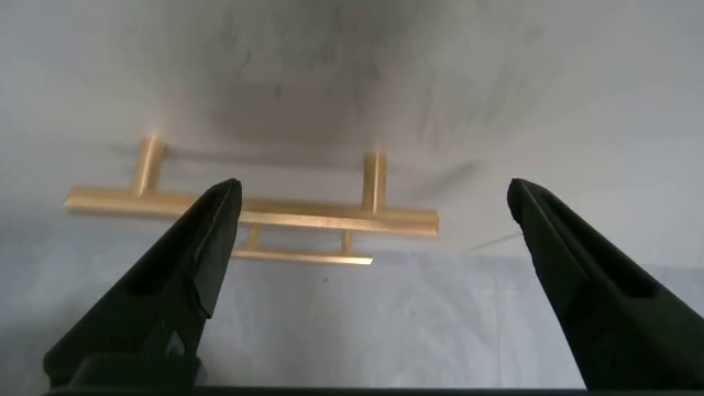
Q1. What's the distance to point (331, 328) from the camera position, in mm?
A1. It's about 488 mm away.

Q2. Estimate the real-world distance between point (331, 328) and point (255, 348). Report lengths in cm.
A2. Somewhere around 10.4 cm.

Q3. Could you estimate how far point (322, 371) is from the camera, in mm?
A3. Point (322, 371) sits about 476 mm away.

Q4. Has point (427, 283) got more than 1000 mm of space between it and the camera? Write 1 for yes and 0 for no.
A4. 0

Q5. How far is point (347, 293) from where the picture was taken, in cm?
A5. It's 49.8 cm away.

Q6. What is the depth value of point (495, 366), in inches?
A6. Around 18.9 in.

